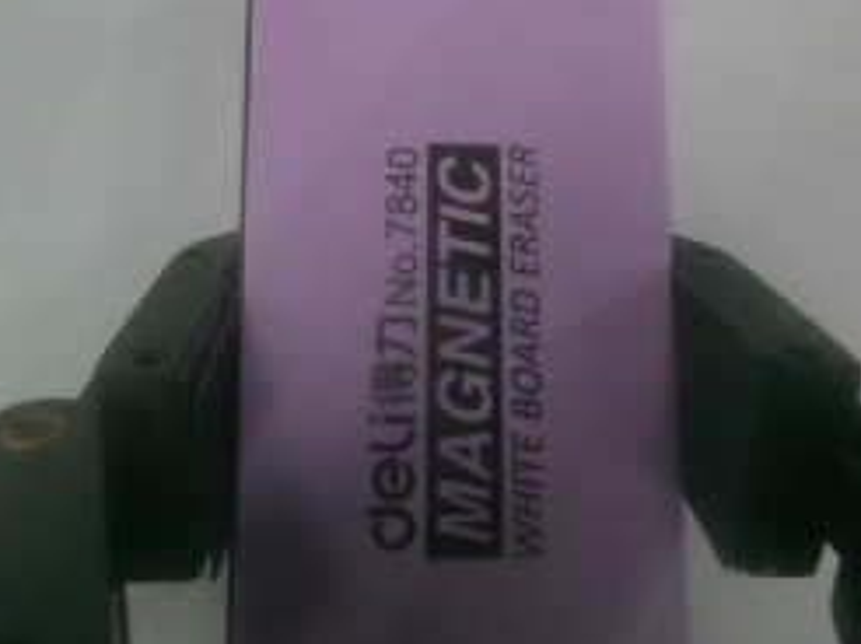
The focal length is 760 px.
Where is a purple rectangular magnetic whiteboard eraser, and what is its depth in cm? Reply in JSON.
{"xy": [460, 484], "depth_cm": 7.4}
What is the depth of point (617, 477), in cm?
7.3
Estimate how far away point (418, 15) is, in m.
0.080
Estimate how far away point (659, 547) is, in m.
0.073
